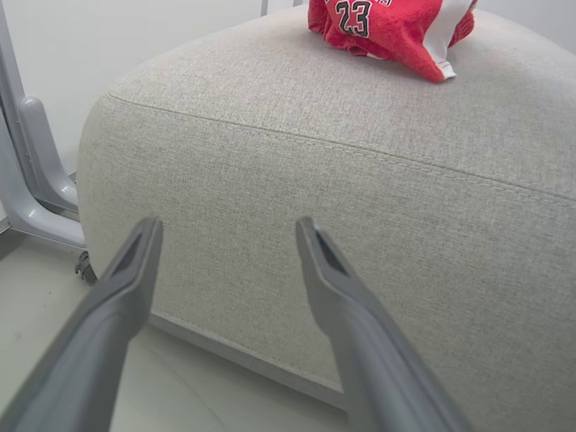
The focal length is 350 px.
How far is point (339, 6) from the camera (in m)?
0.287
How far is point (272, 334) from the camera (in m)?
0.305
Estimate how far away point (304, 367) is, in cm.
31.1
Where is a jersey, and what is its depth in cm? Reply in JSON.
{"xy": [378, 18], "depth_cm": 26.6}
